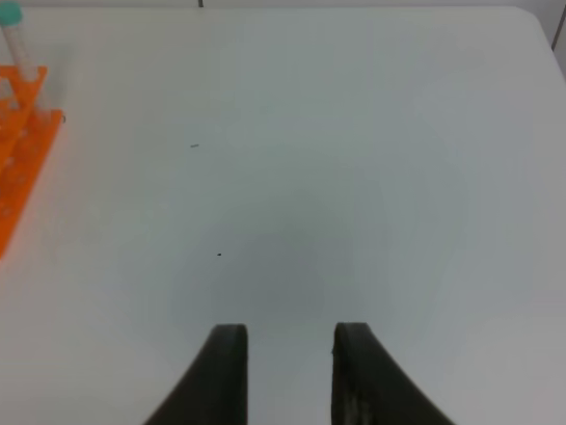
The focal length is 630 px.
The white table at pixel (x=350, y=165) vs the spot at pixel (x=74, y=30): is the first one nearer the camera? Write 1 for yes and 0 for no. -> 1
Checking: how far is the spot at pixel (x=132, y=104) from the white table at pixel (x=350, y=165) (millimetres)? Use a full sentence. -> In the real scene, the spot at pixel (x=132, y=104) and the white table at pixel (x=350, y=165) are separated by 213 mm, point to point.
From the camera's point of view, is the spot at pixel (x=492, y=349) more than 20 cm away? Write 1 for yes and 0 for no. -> 1
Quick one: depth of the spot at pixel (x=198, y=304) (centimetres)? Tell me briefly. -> The spot at pixel (x=198, y=304) sits 44.4 cm from the camera.
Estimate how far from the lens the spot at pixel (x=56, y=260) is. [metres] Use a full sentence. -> The spot at pixel (x=56, y=260) has a depth from the camera of 0.467 m.
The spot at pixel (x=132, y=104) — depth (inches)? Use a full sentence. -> Relative to the camera, the spot at pixel (x=132, y=104) sits at a depth of 23.1 in.
